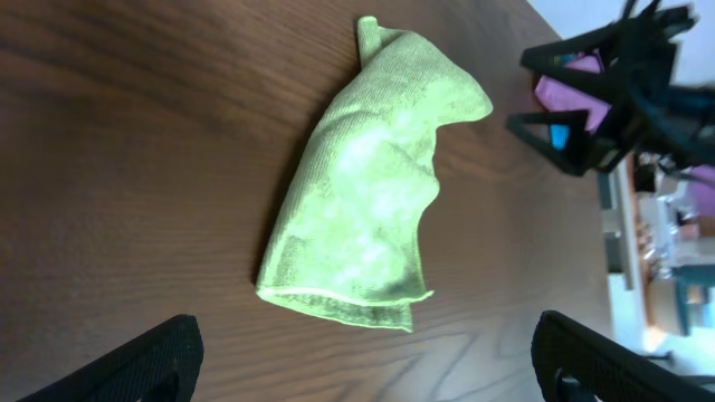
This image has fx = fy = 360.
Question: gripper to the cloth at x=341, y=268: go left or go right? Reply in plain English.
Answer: Hmm, left.

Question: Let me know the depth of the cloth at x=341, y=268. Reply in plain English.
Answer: Close to 26.3cm.

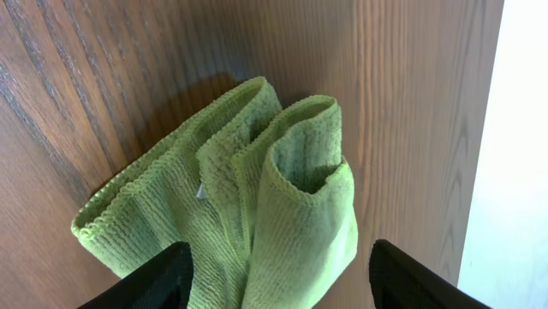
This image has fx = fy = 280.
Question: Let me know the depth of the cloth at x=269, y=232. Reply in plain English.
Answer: Close to 12.6cm.

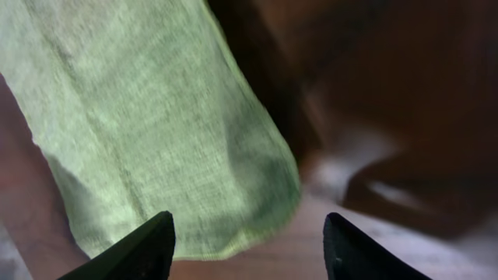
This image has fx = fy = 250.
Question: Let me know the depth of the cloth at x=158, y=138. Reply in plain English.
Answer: Close to 15.3cm.

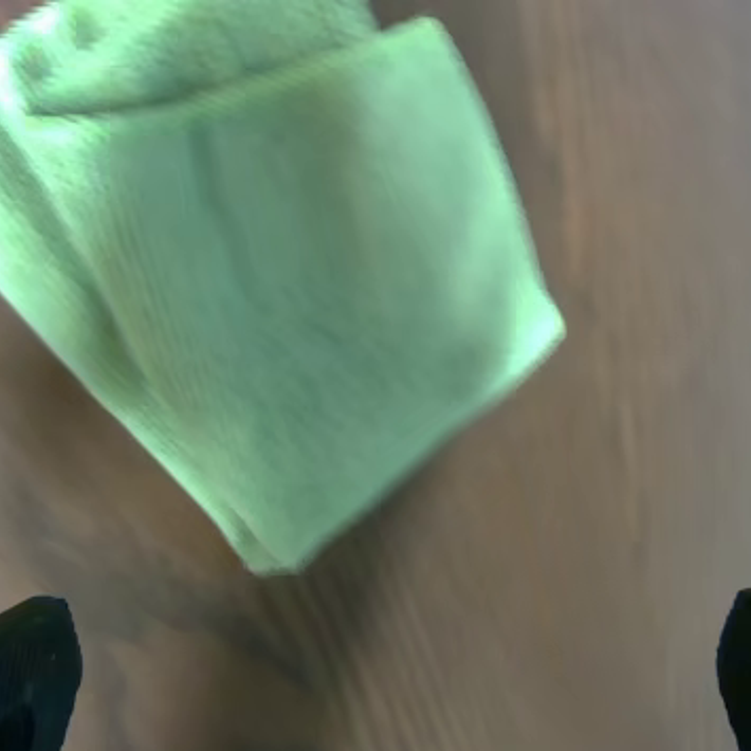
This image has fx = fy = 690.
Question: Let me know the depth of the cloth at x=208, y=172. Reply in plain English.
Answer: Close to 15.5cm.

